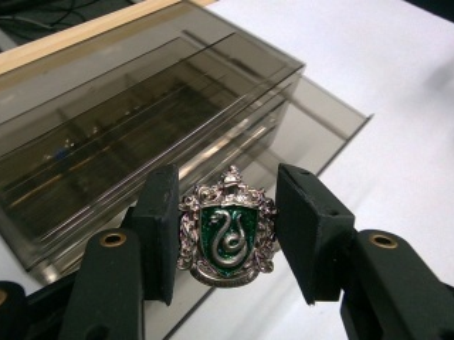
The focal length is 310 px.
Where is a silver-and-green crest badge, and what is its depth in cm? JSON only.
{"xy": [229, 211], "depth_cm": 8.6}
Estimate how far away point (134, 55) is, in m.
0.282
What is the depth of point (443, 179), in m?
0.332
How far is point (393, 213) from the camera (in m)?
0.300
